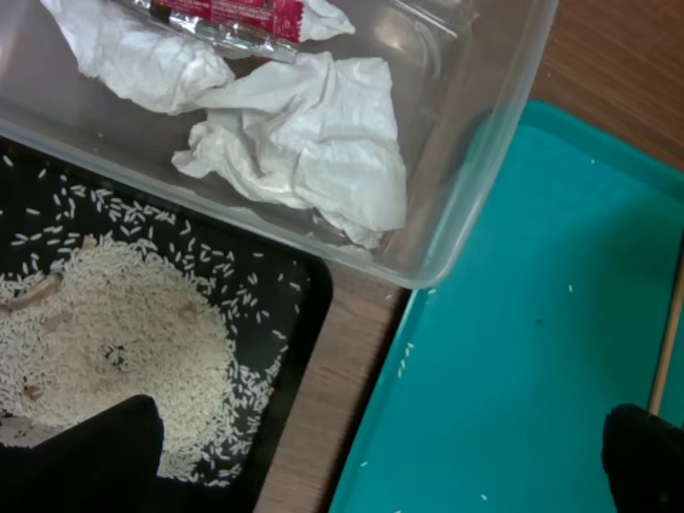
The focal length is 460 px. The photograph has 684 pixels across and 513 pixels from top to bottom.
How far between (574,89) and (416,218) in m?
0.174

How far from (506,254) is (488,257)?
0.015m

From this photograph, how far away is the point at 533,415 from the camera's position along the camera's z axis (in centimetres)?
35.0

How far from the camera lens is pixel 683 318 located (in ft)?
1.184

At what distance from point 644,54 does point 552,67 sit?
83 millimetres

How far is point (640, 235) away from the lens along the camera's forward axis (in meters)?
0.348

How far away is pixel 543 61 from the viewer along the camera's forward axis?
0.328m

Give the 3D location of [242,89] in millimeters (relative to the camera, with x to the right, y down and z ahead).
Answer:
(-52, -90, 253)

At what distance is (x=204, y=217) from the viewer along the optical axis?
303 millimetres

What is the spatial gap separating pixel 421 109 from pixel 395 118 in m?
0.021

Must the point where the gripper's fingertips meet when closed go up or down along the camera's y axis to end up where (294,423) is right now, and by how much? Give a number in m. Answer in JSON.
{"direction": "down", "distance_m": 0.083}

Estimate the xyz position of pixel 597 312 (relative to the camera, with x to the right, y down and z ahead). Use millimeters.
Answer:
(203, 45, 349)

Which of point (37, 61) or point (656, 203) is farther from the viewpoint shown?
point (656, 203)

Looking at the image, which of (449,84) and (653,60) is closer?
(449,84)

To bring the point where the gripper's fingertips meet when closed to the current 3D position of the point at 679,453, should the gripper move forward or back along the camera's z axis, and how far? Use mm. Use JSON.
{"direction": "back", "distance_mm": 27}

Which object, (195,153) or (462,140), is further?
(462,140)

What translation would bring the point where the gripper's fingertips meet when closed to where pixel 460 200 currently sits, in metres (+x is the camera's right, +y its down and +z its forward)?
(0.053, -0.063, 0.136)

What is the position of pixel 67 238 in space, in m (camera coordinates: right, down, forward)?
(-0.165, -0.011, 0.294)

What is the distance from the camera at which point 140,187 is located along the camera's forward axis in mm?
260

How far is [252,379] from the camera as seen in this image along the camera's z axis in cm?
31.7

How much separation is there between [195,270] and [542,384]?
269mm

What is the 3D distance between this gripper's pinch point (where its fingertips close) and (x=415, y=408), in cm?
25.7

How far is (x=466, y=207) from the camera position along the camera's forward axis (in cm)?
22.5

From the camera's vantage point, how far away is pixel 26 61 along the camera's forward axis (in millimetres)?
285

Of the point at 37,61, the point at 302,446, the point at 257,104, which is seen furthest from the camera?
the point at 302,446

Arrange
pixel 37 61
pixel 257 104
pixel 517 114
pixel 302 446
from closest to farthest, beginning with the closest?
pixel 517 114, pixel 257 104, pixel 37 61, pixel 302 446

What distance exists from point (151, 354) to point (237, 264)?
0.078m
